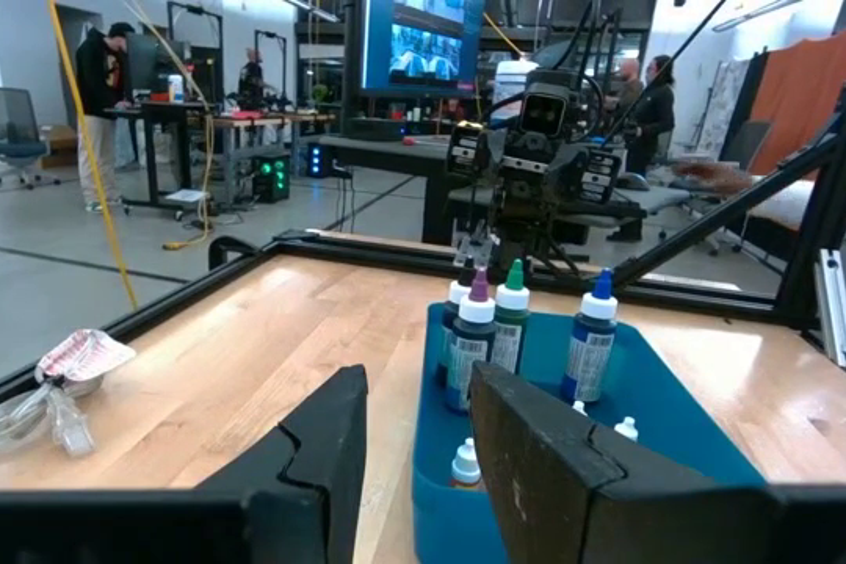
**Straight-line distance, gripper fingertips to the small bottle at (511, 292), in centimeters? A rough figure will do.**
35 cm

